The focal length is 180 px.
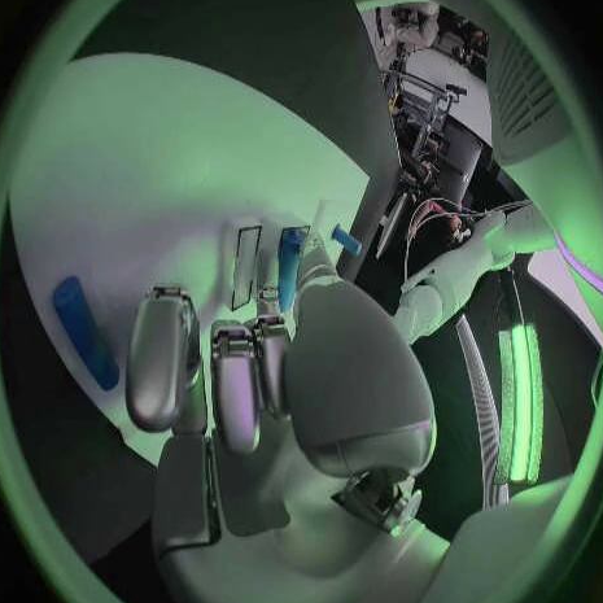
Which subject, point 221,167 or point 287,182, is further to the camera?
point 287,182

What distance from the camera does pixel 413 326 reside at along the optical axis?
0.971ft

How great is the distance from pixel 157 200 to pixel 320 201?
0.159 metres

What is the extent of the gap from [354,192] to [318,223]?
112 millimetres

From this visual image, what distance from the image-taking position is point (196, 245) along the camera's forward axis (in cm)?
8.8

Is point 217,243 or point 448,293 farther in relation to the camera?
point 448,293

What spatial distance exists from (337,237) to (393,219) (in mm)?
1601

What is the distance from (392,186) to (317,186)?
50.9 cm

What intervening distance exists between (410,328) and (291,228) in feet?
0.944

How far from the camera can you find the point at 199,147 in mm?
62

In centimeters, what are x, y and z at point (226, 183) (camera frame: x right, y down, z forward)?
(-4.3, -5.4, 8.5)

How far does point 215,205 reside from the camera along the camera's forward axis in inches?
3.41

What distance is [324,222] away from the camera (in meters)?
0.204

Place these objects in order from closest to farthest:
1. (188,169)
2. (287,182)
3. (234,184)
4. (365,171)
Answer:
(188,169) → (234,184) → (287,182) → (365,171)

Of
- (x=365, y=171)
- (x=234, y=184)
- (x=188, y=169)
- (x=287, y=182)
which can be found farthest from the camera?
(x=365, y=171)

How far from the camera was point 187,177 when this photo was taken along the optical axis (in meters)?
0.065

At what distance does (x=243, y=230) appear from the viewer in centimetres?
9.9

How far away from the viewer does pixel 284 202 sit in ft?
0.443

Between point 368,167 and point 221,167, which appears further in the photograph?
point 368,167

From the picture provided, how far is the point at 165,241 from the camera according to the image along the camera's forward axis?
0.232 feet

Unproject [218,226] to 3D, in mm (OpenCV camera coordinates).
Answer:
(-50, -37, 95)

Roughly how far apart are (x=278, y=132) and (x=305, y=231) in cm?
6.7

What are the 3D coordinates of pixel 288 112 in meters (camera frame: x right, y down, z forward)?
(-0.008, -0.100, 0.089)
